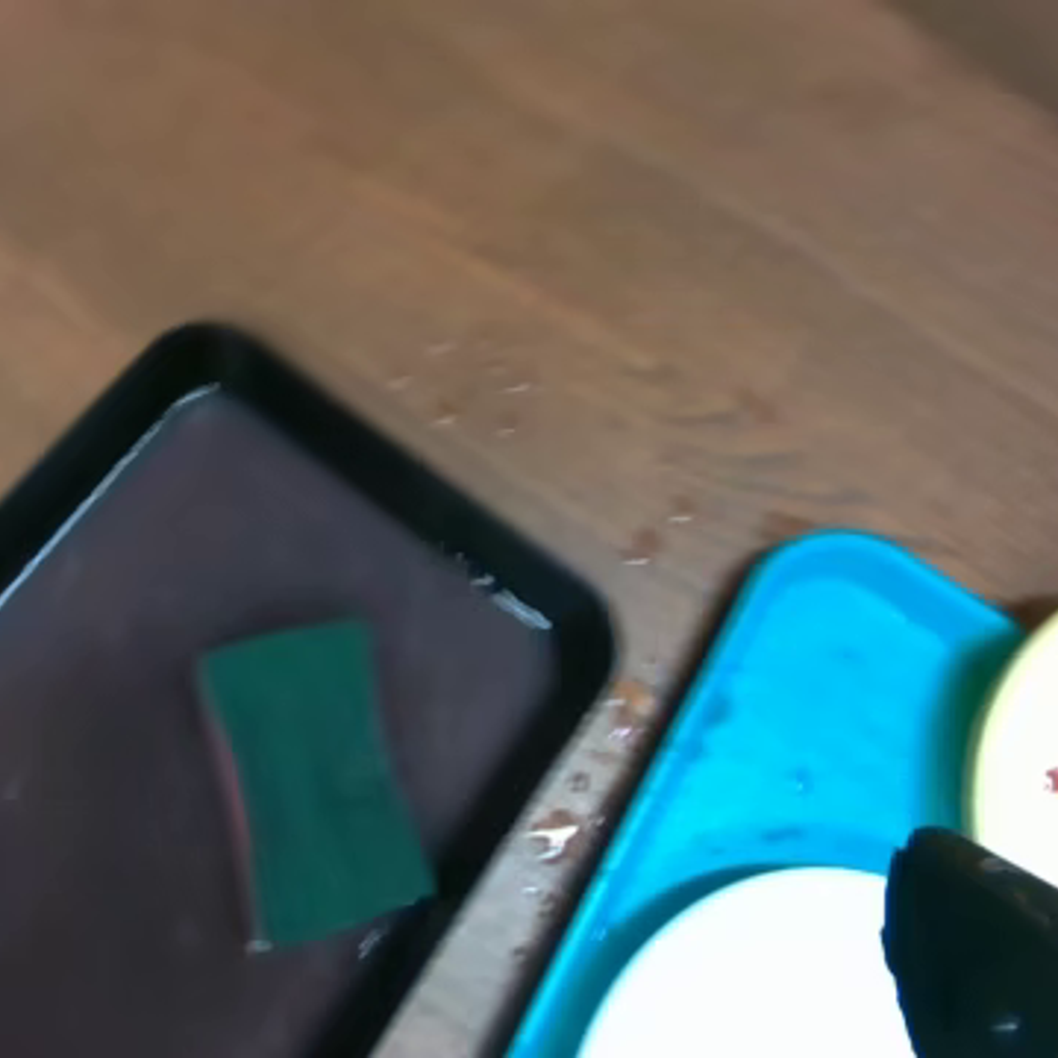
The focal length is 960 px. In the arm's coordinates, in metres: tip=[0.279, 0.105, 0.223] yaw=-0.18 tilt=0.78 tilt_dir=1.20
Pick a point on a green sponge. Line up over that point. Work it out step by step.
Green sponge: at (333, 853)
Spot straight below the gripper: (291, 847)
Offset right in the picture ≈ 0.012 m
Offset up in the picture ≈ -0.001 m
Picture right, in the arm's axes = (cos(yaw), sin(yaw)) = (cos(-0.18), sin(-0.18)) = (0.984, -0.179)
Picture up, in the arm's axes = (-sin(yaw), cos(yaw)) = (0.179, 0.984)
Move = offset right · picture right + offset up · picture up = 0.012 · (0.984, -0.179) + (-0.001) · (0.179, 0.984) = (0.012, -0.003) m
Target = tip + move = (0.279, 0.105) + (0.012, -0.003) = (0.291, 0.102) m
Distance to move = √(0.012² + (-0.003)²) = 0.012 m
Lined up to begin with (within 0.02 m)? 0.012 < 0.02, so yes
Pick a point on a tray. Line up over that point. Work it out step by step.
Tray: at (221, 515)
Spot straight below the gripper: (291, 847)
Offset right in the picture ≈ -0.030 m
Offset up in the picture ≈ 0.113 m
Picture right, in the arm's axes = (cos(yaw), sin(yaw)) = (cos(-0.18), sin(-0.18)) = (0.984, -0.179)
Picture up, in the arm's axes = (-sin(yaw), cos(yaw)) = (0.179, 0.984)
Move = offset right · picture right + offset up · picture up = -0.030 · (0.984, -0.179) + 0.113 · (0.179, 0.984) = (-0.009, 0.117) m
Target = tip + move = (0.279, 0.105) + (-0.009, 0.117) = (0.270, 0.222) m
Distance to move = √((-0.009)² + 0.117²) = 0.117 m
Lined up to begin with (within 0.02 m)? 0.117 ≥ 0.02, so no
